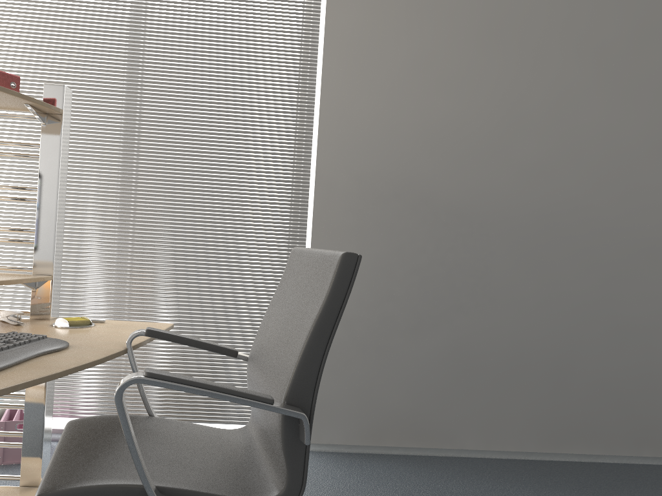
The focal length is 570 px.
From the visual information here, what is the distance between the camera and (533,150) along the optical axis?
3.02 metres

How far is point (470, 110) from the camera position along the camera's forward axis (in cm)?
300

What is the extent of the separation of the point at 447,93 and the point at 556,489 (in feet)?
6.55

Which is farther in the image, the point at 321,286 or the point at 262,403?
the point at 321,286

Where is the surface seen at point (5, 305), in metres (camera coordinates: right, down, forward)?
(-1.66, 0.29, 2.92)

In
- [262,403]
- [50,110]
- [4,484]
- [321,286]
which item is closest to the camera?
[262,403]

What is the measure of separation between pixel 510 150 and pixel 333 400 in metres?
1.60

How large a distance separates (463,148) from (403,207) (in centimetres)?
45

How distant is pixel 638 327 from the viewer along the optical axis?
3069 mm

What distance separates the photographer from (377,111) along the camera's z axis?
2.96m

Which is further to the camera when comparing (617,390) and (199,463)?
(617,390)

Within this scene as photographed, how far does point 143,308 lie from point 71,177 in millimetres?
765

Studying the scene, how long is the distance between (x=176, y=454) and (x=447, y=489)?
158 centimetres

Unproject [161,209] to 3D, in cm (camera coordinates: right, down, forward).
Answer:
(-88, -20, 296)

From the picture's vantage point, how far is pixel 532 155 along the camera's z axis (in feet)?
9.91

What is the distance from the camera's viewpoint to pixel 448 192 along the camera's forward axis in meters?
2.99

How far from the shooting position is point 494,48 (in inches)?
118

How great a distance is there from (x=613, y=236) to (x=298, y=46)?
1945 mm

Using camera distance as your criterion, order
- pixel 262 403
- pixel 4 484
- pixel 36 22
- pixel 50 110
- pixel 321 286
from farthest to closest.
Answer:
pixel 36 22, pixel 4 484, pixel 50 110, pixel 321 286, pixel 262 403

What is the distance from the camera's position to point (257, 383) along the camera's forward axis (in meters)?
1.53

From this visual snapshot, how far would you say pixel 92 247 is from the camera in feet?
9.66

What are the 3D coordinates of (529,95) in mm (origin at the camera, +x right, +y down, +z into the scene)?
(1042, -801, 3015)
